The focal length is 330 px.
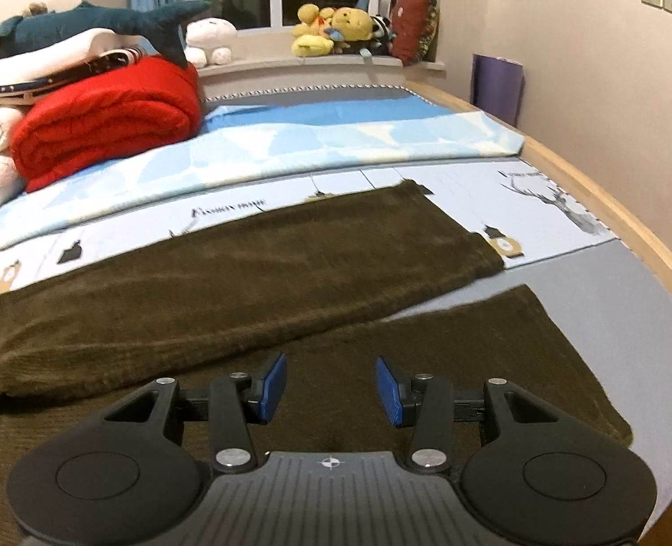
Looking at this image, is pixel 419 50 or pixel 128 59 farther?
pixel 419 50

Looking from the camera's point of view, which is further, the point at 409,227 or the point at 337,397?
the point at 409,227

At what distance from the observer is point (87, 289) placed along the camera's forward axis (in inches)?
14.23

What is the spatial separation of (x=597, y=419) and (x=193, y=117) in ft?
3.17

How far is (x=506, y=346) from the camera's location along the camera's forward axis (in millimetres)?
302

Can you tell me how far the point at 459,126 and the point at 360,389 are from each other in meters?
0.76

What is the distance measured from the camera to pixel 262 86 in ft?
3.68

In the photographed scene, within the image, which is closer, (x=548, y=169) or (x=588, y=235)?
(x=588, y=235)

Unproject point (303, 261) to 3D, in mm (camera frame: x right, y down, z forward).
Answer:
(-39, -14, 403)

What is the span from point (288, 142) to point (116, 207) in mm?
399

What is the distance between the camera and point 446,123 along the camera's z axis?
2.587 feet

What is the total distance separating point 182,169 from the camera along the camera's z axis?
625 millimetres

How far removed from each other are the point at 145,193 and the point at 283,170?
273mm

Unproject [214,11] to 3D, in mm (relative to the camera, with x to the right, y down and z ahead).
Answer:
(-709, -1544, 1414)

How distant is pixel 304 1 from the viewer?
4.966ft

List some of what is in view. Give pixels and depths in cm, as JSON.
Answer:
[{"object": "folded red blanket", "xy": [109, 114], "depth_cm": 60.2}]

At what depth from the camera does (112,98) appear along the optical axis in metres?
0.57

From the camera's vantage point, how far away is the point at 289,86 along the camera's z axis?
1146mm
